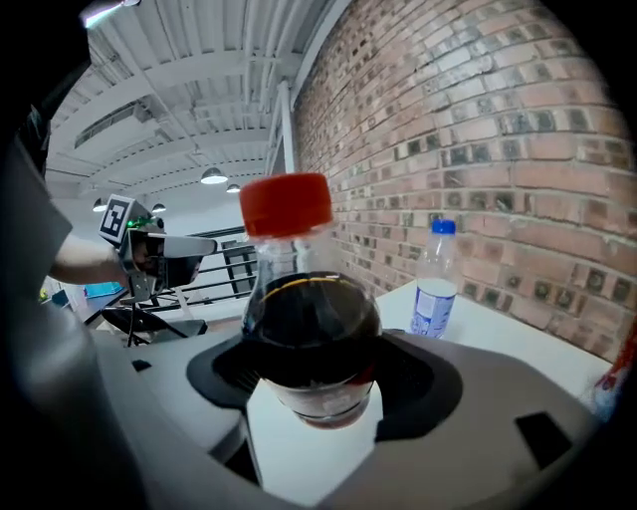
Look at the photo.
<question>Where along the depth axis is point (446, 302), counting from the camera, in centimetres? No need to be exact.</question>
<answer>16 cm from the camera.</answer>
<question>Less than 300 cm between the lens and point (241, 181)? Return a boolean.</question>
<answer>false</answer>
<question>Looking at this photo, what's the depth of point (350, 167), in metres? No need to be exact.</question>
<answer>I'd estimate 0.74 m.</answer>
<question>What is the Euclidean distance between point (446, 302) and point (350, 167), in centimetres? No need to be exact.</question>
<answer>Somewhere around 77 cm.</answer>
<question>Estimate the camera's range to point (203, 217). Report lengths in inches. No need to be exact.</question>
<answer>Roughly 176 in from the viewpoint.</answer>
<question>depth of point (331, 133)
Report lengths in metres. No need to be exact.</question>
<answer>0.82 m, roughly.</answer>
